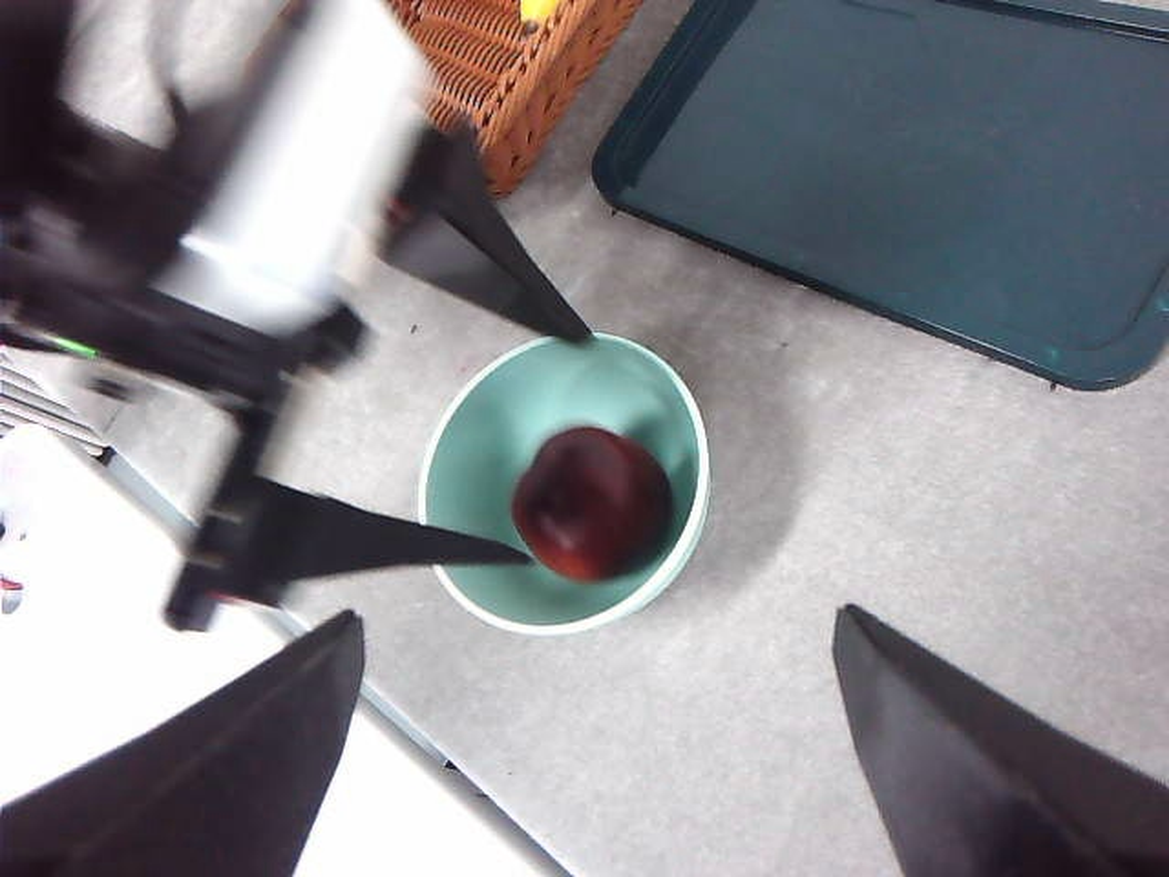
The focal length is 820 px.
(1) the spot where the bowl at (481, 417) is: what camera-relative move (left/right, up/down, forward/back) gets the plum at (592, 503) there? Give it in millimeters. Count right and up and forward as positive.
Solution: [-48, 32, 52]
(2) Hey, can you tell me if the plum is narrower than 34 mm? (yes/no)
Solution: no
